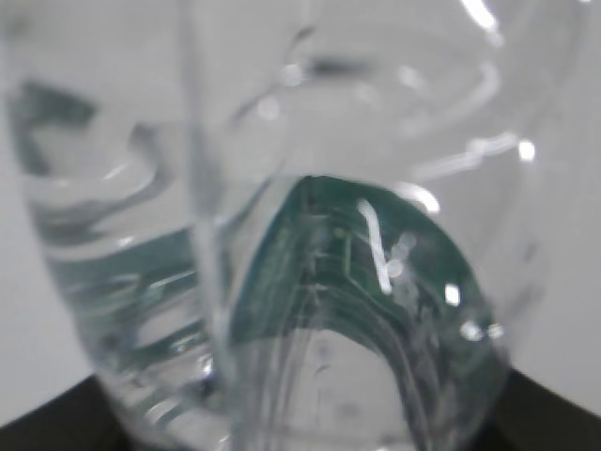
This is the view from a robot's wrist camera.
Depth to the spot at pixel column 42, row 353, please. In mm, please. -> The spot at pixel column 42, row 353 sits 318 millimeters from the camera.
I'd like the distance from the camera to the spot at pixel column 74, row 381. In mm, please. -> The distance from the camera to the spot at pixel column 74, row 381 is 353 millimeters.
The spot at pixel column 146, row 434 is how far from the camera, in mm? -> The distance from the camera to the spot at pixel column 146, row 434 is 72 millimeters.
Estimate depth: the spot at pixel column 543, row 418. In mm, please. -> In this image, the depth of the spot at pixel column 543, row 418 is roughly 65 millimeters.
